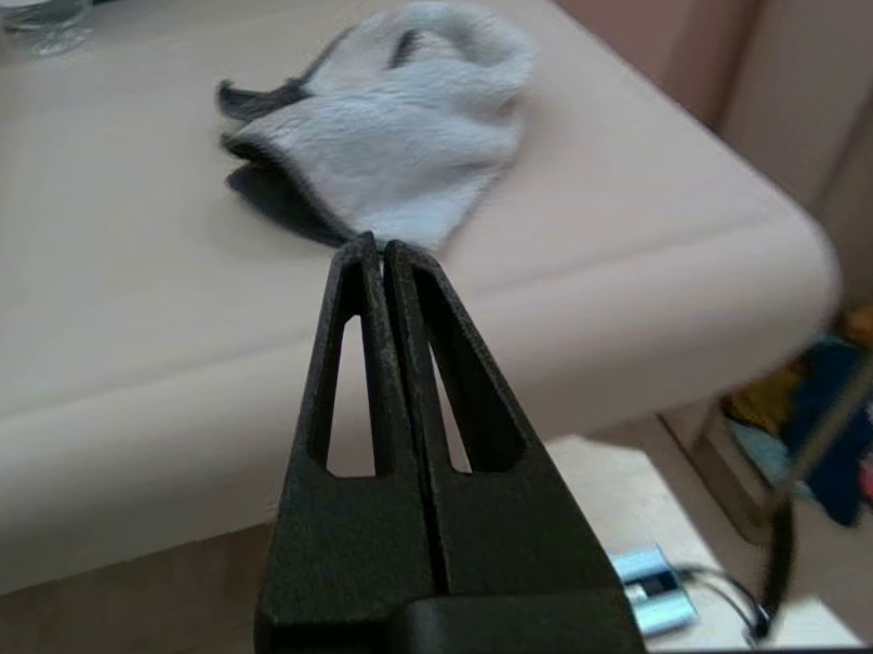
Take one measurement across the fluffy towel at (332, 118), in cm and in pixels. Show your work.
True size ≈ 15.1 cm
Opposite edges: (221, 111), (521, 131)
Size in the image = √((521 − 221)² + (131 − 111)²) = 301 px
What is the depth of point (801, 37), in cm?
67.4
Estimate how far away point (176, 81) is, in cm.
43.5
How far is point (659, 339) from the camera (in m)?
0.277
